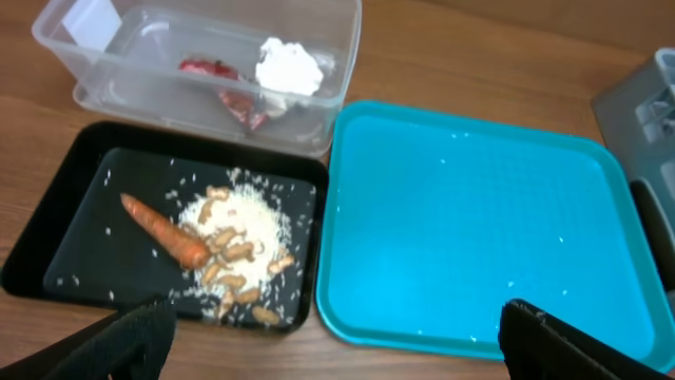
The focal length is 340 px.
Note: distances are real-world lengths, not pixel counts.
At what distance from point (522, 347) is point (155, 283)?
343 mm

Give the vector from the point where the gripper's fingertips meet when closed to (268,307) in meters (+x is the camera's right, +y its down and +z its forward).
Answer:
(-0.070, 0.083, 0.247)

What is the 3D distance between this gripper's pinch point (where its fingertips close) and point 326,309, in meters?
0.262

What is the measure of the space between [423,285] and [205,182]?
27.1 centimetres

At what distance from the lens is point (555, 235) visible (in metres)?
0.430

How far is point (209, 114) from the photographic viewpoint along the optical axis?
0.429 meters

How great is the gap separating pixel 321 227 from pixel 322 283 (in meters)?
0.062

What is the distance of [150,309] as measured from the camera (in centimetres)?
8.4

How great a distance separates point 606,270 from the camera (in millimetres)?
419

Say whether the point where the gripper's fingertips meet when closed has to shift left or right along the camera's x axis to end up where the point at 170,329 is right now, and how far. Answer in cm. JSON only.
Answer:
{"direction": "left", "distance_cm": 4.6}

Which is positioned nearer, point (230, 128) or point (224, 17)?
point (230, 128)

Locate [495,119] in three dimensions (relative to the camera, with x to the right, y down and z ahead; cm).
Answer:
(23.3, -10.6, 50.8)

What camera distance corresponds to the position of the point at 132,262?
1.121 feet

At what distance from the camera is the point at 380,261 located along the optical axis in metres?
0.381

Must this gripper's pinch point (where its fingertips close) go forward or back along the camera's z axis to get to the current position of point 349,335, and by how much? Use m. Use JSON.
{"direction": "forward", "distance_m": 0.238}

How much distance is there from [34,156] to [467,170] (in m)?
0.516

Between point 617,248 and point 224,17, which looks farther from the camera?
point 224,17

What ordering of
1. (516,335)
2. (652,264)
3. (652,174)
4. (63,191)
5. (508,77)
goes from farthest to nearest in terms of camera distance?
1. (508,77)
2. (652,174)
3. (652,264)
4. (63,191)
5. (516,335)

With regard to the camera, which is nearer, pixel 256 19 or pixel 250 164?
pixel 250 164

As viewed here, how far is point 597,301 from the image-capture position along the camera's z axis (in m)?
0.399

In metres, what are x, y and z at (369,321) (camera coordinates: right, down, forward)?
(0.032, 0.134, 0.352)

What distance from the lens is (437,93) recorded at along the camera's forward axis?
1.687 feet

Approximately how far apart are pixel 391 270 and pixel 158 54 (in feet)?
1.366

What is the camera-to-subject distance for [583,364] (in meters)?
0.064

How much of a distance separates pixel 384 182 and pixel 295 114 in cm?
13.8

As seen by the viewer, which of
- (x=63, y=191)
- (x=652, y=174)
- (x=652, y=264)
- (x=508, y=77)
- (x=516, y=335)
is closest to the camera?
(x=516, y=335)

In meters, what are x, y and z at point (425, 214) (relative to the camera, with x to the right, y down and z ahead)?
(0.105, 0.028, 0.415)
